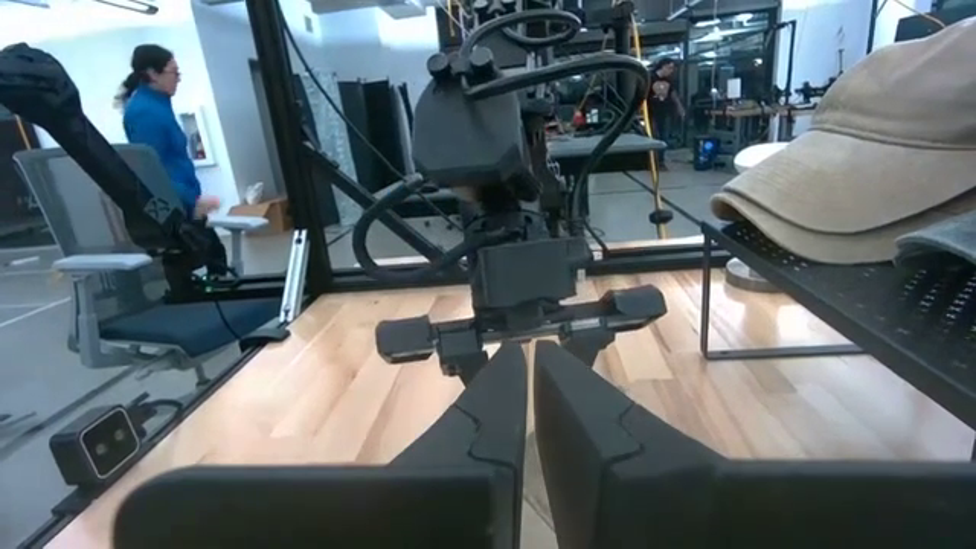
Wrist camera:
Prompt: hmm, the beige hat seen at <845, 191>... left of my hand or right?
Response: right

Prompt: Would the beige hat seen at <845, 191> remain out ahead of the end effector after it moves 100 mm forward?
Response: Yes.

